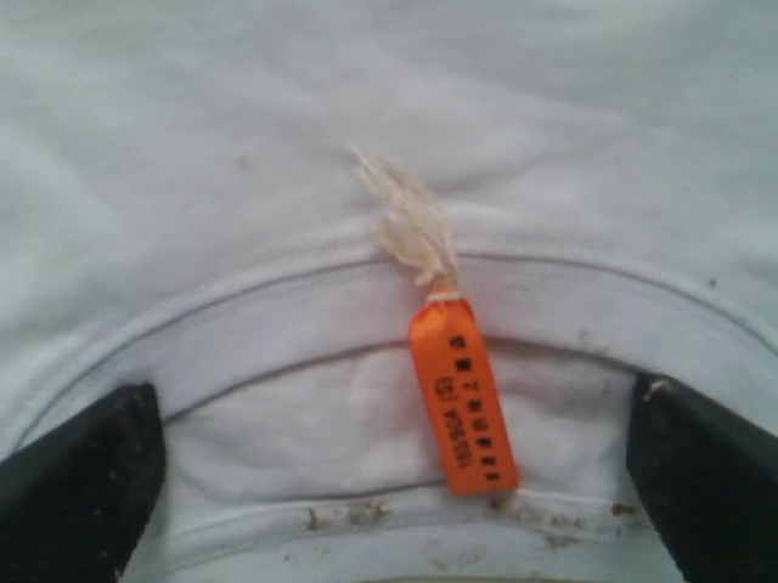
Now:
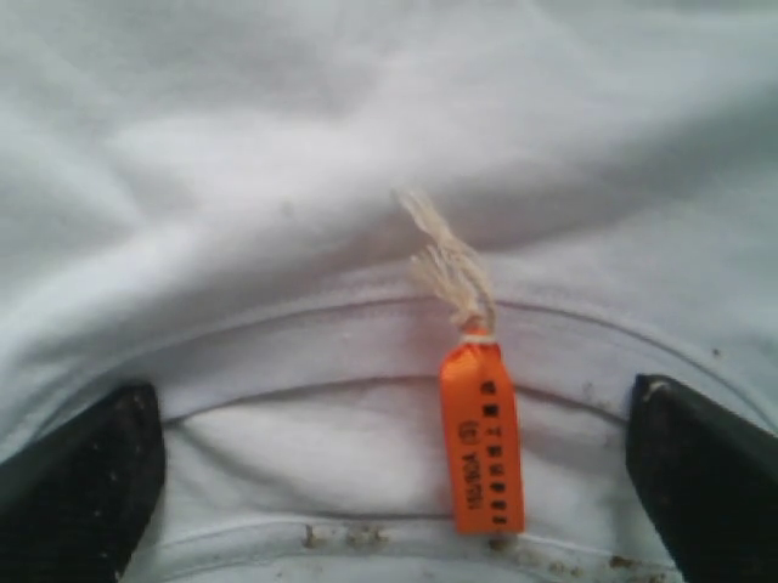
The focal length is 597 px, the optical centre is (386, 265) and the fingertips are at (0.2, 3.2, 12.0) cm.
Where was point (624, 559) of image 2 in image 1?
[626, 506]
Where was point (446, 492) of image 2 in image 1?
[438, 455]
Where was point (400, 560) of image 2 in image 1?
[405, 531]
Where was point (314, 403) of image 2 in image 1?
[306, 379]
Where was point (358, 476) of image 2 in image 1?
[355, 452]
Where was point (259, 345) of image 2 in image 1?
[242, 320]
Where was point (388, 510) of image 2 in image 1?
[388, 484]
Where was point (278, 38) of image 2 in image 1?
out of view
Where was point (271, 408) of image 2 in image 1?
[266, 389]
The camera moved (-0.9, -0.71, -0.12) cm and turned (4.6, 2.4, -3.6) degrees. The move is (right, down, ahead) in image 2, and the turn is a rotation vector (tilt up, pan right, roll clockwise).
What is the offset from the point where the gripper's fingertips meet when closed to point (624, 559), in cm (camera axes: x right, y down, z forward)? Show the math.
Match in image 1: (626, 506)
Lens distortion: small
Corrected for the turn = (626, 506) rotated by (-4.6, -2.4, 3.6) degrees = (588, 574)
Shift in x = 588 − 624 = -36 px
Pixels from centre = 588 − 386 = 202 px
Depth = (focal length × move right − pixels from centre × move ahead) / shift = (597 × (-0.9) − 202 × (-0.12)) / (-36) = (-537.3 − (-24.24)) / (-36) = -513.06 / (-36) = 14.3 cm
Right of the camera = (x − centre x) × depth / focal length = (624 − 386) × 14.3 / 597 = 5.7 cm
Down from the camera = (y − centre y) × depth / focal length = (559 − 265) × 14.3 / 597 = 7.0 cm
Offset = (right, down, depth) − fingertips = (5.7, 7.0, 14.3) − (0.2, 3.2, 12.0) = (5.5, 3.8, 2.3) cm
Is that point where the fingertips would close? no
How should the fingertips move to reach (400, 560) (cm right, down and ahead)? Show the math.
Match in image 1: (405, 531)
Lens distortion: small
Corrected for the turn = (405, 531) rotated by (-4.6, -2.4, 3.6) degrees = (361, 591)
Shift in x = 361 − 400 = -39 px
Pixels from centre = 361 − 386 = -25 px
Depth = (focal length × move right − pixels from centre × move ahead) / shift = (597 × (-0.9) − (-25) × (-0.12)) / (-39) = (-537.3 − 3) / (-39) = -540.3 / (-39) = 13.9 cm
Right of the camera = (x − centre x) × depth / focal length = (400 − 386) × 13.9 / 597 = 0.3 cm
Down from the camera = (y − centre y) × depth / focal length = (560 − 265) × 13.9 / 597 = 6.9 cm
Offset = (right, down, depth) − fingertips = (0.3, 6.9, 13.9) − (0.2, 3.2, 12.0) = (0.1, 3.7, 1.9) cm
Is that point where the fingertips would close? no
